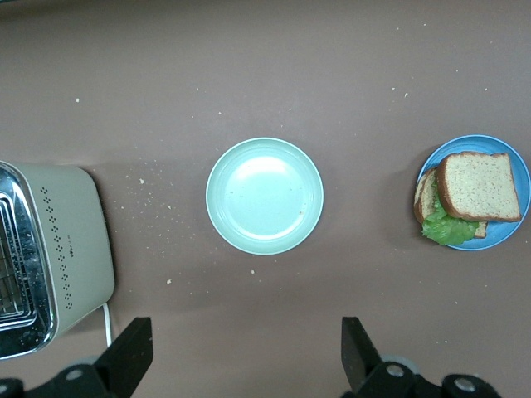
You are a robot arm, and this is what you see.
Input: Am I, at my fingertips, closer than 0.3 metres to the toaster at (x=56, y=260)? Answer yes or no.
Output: No
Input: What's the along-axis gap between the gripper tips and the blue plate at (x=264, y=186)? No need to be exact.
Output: 40 centimetres
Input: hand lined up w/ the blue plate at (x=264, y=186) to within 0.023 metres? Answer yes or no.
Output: No
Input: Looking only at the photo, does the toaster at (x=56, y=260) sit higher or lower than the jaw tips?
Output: Higher
